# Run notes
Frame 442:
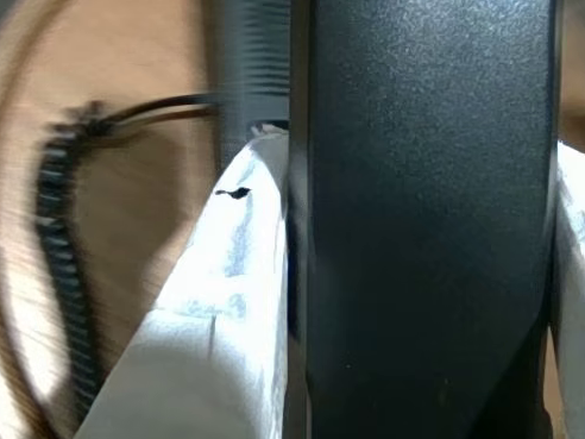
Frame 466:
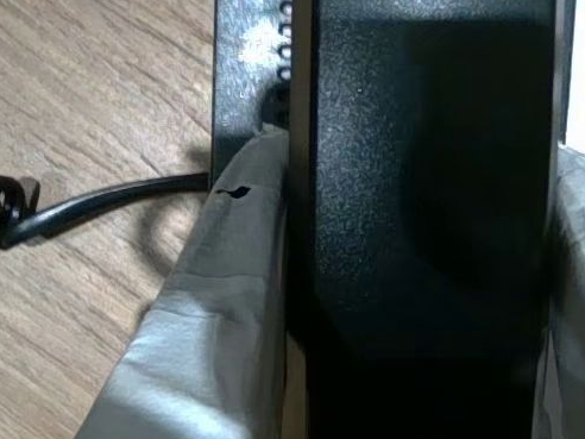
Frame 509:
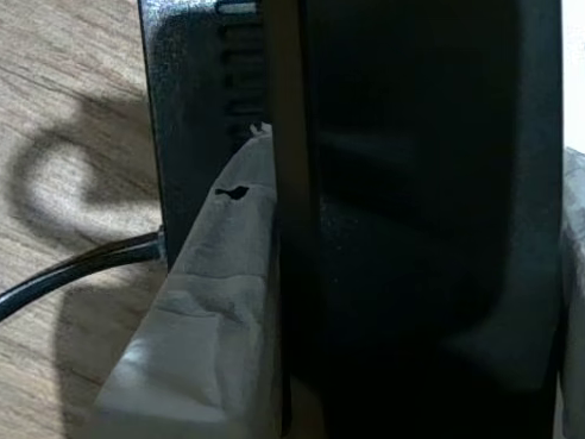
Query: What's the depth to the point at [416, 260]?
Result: 11.0 cm
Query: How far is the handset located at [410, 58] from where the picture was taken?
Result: 10.4 cm
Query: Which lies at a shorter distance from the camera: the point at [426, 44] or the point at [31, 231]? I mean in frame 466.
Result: the point at [426, 44]
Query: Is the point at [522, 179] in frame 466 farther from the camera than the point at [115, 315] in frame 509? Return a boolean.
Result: false
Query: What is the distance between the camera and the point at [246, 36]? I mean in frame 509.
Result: 15.7 cm
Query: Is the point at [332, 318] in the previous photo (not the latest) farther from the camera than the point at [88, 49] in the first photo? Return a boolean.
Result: false
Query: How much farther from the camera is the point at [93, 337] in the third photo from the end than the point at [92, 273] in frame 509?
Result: 15.6 cm
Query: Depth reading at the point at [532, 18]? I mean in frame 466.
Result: 10.7 cm
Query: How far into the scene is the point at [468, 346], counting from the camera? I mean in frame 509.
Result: 11.2 cm
